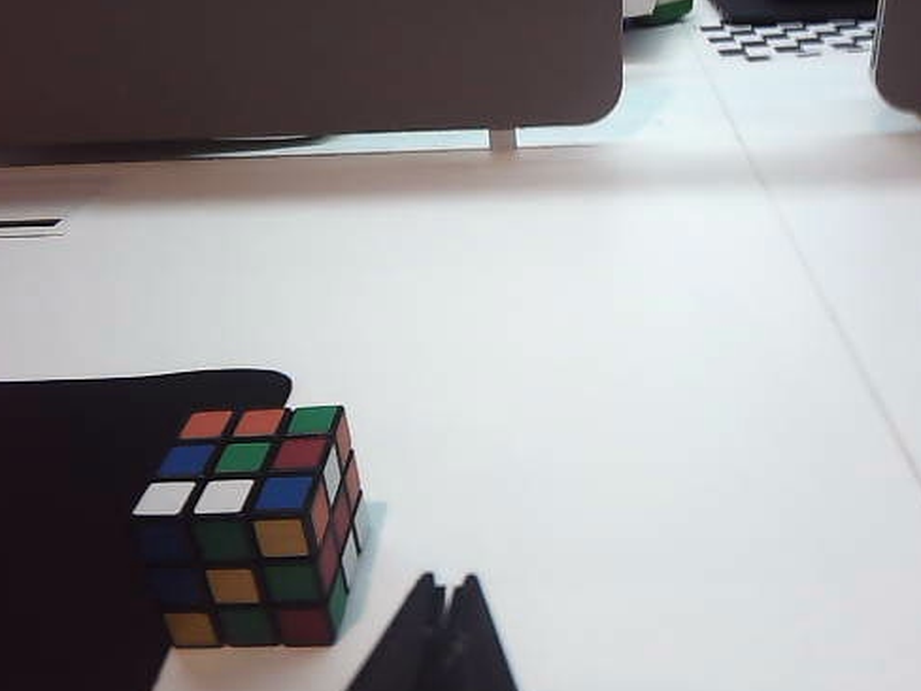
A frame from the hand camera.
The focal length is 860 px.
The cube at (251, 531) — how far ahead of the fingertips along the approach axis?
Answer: About 4.8 in.
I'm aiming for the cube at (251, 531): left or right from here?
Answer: Left.
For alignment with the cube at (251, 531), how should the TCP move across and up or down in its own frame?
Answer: 3.2 in to the left, 4.9 in down.
